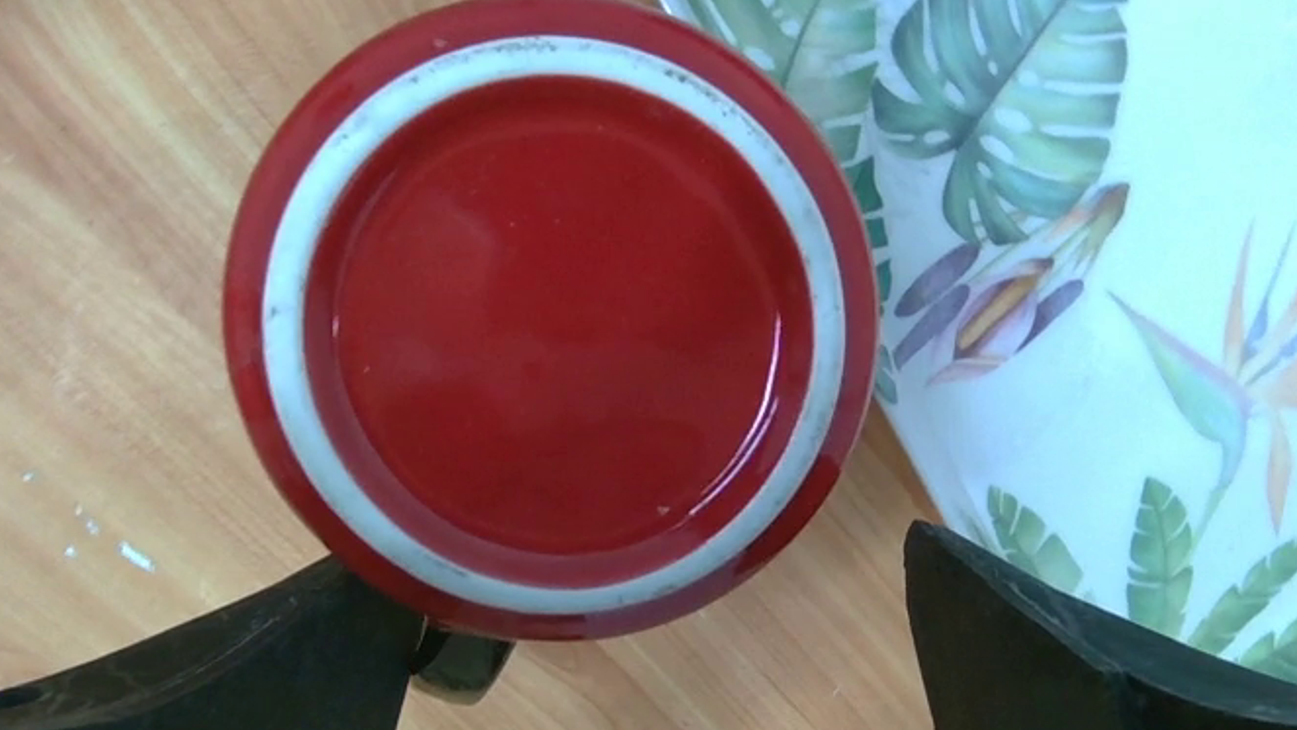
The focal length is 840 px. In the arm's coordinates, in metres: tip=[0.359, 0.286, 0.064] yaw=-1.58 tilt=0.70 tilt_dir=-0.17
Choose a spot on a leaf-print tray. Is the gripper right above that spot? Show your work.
Leaf-print tray: at (1192, 392)
Spot straight below the gripper: (634, 542)
Gap right in the image ≈ 0.137 m
Gap up in the image ≈ 0.018 m
Image right, in the arm's axes = (cos(yaw), sin(yaw)) = (cos(-1.58), sin(-1.58)) = (-0.009, -1.000)
Image up, in the arm's axes = (-sin(yaw), cos(yaw)) = (1.000, -0.009)
Move = gap right × image right + gap up × image up = 0.137 × (-0.009, -1.000) + 0.018 × (1.000, -0.009) = (0.017, -0.137) m
Goal = tip + move = (0.359, 0.286) + (0.017, -0.137) = (0.376, 0.149) m
Length of the move = √(0.017² + (-0.137)²) = 0.138 m
Lined up (within 0.02 m)? 0.138 ≥ 0.02, so no
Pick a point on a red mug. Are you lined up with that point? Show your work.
Red mug: at (552, 304)
Spot straight below the gripper: (634, 542)
Gap right in the image ≈ -0.013 m
Gap up in the image ≈ 0.042 m
Image right, in the arm's axes = (cos(yaw), sin(yaw)) = (cos(-1.58), sin(-1.58)) = (-0.009, -1.000)
Image up, in the arm's axes = (-sin(yaw), cos(yaw)) = (1.000, -0.009)
Move = gap right × image right + gap up × image up = -0.013 × (-0.009, -1.000) + 0.042 × (1.000, -0.009) = (0.042, 0.013) m
Goal = tip + move = (0.359, 0.286) + (0.042, 0.013) = (0.401, 0.299) m
Length of the move = √(0.042² + 0.013²) = 0.044 m
Lined up (within 0.02 m)? 0.044 ≥ 0.02, so no
